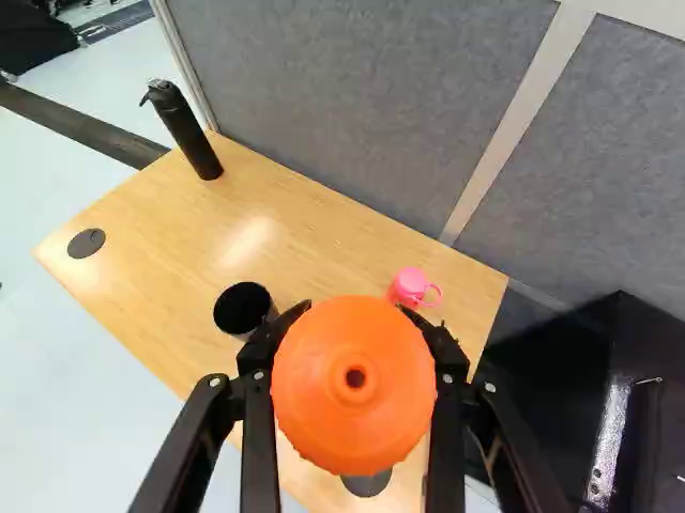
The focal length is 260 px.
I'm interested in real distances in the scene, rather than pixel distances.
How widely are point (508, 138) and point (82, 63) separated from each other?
424.7 centimetres

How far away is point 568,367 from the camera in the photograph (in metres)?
0.547

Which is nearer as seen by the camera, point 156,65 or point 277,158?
point 277,158

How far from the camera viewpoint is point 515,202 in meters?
0.513

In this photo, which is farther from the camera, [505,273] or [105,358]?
[105,358]

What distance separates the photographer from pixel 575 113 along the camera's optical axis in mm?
360

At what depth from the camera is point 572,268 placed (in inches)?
21.76

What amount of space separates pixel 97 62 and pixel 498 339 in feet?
14.186

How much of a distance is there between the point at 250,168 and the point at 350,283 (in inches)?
19.68

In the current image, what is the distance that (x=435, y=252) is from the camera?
2.160ft

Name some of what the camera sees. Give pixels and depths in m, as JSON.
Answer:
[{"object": "tall black bottle", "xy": [184, 128], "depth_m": 0.623}]

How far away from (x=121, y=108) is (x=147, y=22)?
6.577ft

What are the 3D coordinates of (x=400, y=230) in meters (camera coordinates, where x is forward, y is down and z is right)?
(0.691, -0.099, 0.131)

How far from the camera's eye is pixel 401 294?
1.425 ft

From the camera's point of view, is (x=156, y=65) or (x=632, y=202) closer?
(x=632, y=202)

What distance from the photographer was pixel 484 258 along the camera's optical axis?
0.669 m

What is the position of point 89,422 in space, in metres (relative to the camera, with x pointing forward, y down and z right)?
(0.989, 0.623, -1.051)

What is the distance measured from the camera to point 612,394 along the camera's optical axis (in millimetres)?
399
